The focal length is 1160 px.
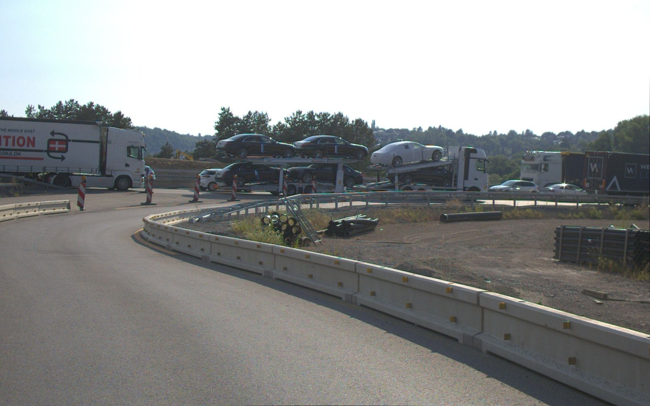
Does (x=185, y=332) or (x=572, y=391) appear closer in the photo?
(x=572, y=391)

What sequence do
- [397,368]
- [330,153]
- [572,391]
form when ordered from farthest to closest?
[330,153] > [397,368] > [572,391]

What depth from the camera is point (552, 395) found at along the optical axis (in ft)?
27.2

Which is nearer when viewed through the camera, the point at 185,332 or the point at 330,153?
the point at 185,332

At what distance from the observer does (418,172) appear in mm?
79189

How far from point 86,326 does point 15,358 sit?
2.07 metres

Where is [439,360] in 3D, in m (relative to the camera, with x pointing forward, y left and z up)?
(9.89, -0.99, -1.37)

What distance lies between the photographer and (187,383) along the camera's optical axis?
28.5ft

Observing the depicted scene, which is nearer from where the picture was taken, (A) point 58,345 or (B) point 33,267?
(A) point 58,345

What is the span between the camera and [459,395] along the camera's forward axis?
27.1 feet

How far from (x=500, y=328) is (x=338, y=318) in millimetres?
3050

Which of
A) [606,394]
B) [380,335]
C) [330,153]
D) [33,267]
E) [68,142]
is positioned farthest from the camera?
[330,153]

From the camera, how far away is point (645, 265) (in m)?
28.2

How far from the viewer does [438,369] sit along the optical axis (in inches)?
371

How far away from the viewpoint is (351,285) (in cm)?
1482

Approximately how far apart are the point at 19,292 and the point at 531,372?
837cm

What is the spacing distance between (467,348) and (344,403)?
115 inches

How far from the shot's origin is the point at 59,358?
392 inches

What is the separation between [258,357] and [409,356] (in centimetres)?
131

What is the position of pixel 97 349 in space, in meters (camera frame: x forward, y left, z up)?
(10.43, 2.02, -1.35)

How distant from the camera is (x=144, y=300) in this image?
14485 mm

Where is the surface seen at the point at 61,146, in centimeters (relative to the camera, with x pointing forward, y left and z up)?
(6756, 1523, 305)

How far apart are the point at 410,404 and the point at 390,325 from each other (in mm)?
4313
